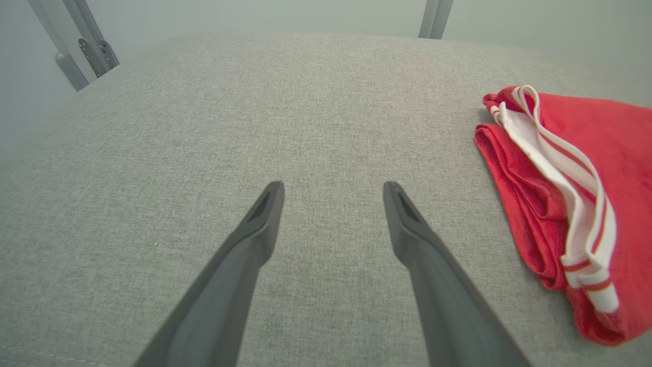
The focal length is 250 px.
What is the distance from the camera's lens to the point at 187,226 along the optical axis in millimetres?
160

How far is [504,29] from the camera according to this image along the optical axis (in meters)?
0.682

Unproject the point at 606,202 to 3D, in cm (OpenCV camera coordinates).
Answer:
(15.7, 1.7, 13.3)

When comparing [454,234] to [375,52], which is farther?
[375,52]

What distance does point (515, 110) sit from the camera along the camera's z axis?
19.9 centimetres

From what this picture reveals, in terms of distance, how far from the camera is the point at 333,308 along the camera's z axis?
0.448 ft

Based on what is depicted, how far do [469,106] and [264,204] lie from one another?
0.774 ft

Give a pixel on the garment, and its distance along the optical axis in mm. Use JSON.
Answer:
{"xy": [530, 214], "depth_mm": 158}

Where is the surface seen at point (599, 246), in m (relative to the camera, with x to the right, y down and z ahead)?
(0.144, 0.039, 0.124)

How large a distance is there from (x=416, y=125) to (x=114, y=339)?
255 millimetres

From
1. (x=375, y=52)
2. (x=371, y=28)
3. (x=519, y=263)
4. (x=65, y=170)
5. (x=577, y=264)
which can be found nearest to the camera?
(x=577, y=264)

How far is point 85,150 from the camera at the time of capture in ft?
0.663

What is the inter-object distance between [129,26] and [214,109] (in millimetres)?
805

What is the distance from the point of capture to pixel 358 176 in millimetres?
186

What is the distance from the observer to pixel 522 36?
689 millimetres

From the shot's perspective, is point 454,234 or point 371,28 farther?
point 371,28

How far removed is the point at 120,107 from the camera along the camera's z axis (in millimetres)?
244

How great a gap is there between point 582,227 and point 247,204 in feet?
0.677
